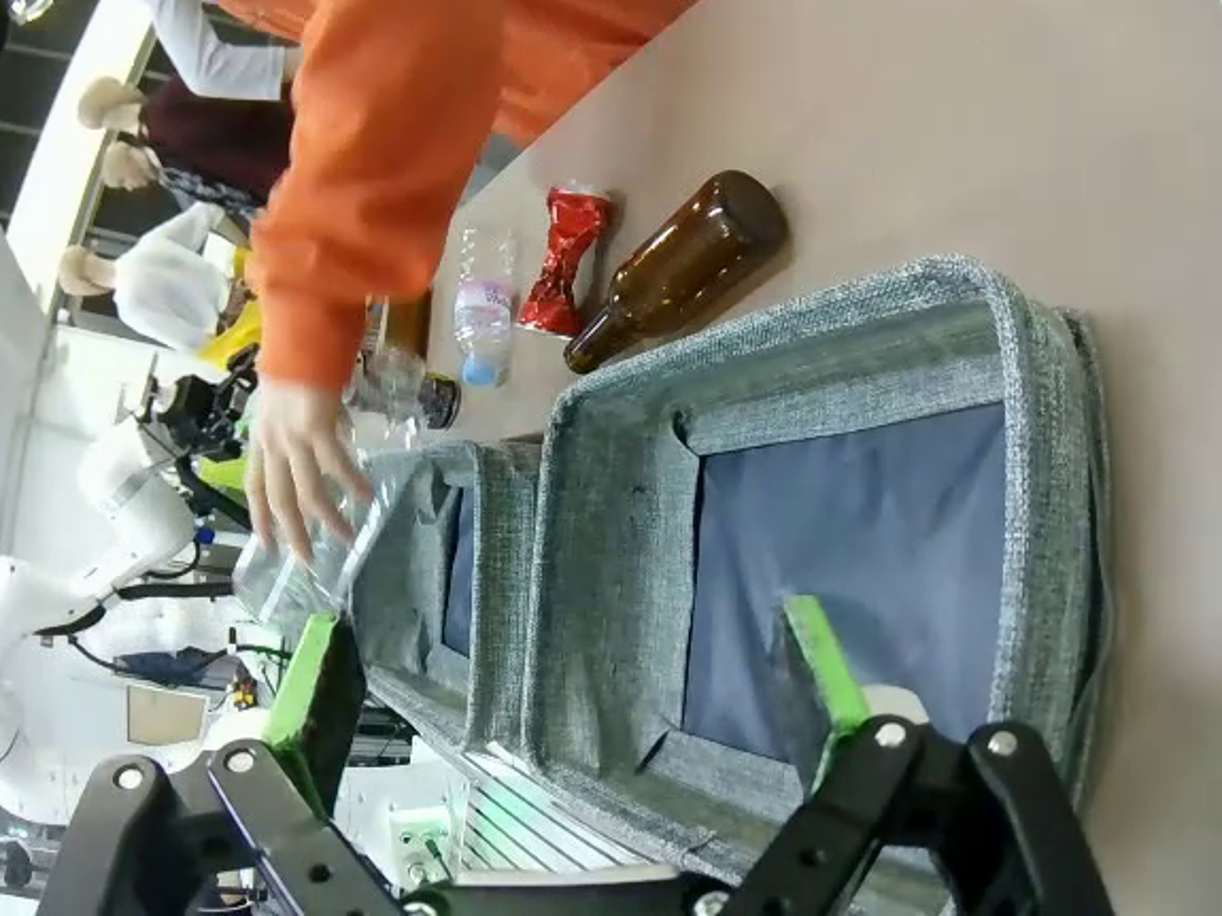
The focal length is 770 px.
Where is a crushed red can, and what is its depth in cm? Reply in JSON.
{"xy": [581, 213], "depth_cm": 58.9}
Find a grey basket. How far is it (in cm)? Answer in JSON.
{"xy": [936, 336], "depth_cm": 27.8}
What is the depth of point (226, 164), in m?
1.99
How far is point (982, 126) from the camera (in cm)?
29.7
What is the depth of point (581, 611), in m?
0.44
